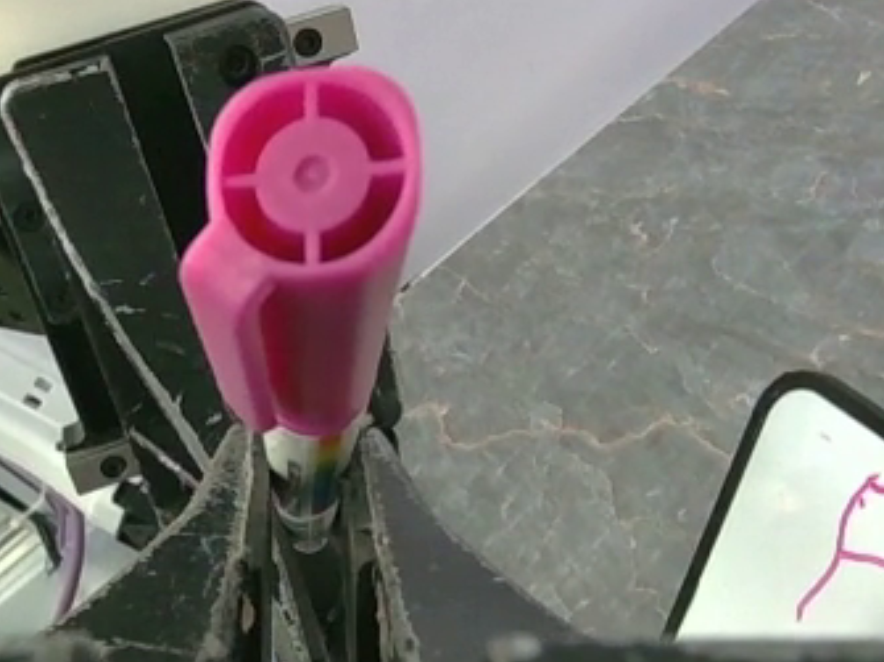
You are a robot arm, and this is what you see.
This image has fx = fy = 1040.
If the magenta marker at (315, 164) were packed so it is in the same image column as the short pink stroke at (872, 483), would that mean pushing it right?

Yes

If this photo were mirrored horizontally, would the magenta marker at (315, 164) appear to the left or right of the short pink stroke at (872, 483)?

Right

